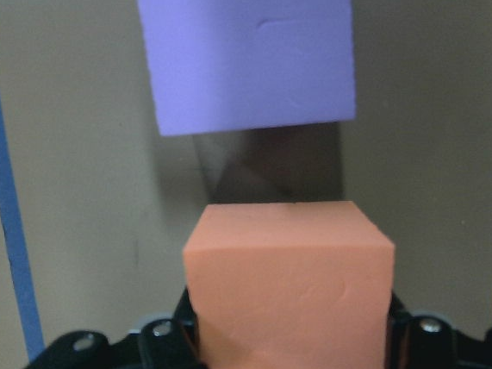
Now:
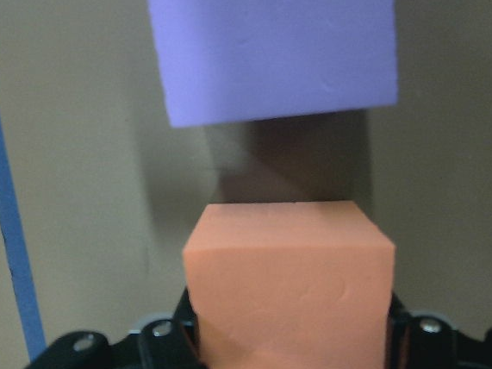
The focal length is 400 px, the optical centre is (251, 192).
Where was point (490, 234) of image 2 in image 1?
[448, 232]
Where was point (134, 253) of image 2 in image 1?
[126, 246]
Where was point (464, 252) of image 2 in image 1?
[425, 247]
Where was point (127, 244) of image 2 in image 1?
[119, 237]
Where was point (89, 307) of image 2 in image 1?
[83, 295]
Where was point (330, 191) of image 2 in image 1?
[305, 191]
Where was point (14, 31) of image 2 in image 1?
[18, 40]
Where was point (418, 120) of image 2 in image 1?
[384, 128]
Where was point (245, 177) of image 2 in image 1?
[228, 177]
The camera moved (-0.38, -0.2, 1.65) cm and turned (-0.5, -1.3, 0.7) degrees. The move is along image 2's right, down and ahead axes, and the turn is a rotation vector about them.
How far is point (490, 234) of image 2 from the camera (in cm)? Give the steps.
Same point in image 1: (448, 232)
Lens distortion: small
Without the rotation = (448, 232) rotated by (0.5, 1.3, -0.7) degrees = (460, 226)
Shift in x = 460 - 490 = -30 px
Pixels from centre = 460 - 251 = 209 px
Depth = (focal length * move right - pixels from centre * move ahead) / shift = (400 * (-0.38) - 209 * 1.65) / (-30) = (-152 - 344.85) / (-30) = -496.85 / (-30) = 16.6 cm
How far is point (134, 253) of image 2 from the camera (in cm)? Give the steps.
Same point in image 1: (126, 246)
Lens distortion: small
Without the rotation = (126, 246) rotated by (0.5, 1.3, -0.7) degrees = (137, 244)
Shift in y = 244 - 253 = -9 px, too small to triangulate
Estimated depth ≈ 17.4 cm
